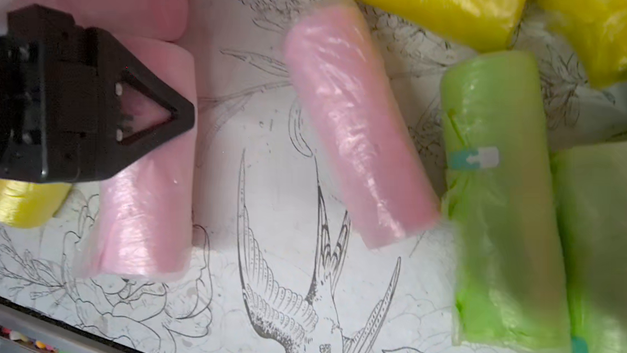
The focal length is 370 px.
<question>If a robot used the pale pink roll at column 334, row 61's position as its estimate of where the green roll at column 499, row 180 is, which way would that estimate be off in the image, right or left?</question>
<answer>left</answer>
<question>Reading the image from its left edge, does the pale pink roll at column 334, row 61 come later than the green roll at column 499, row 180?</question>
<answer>no</answer>
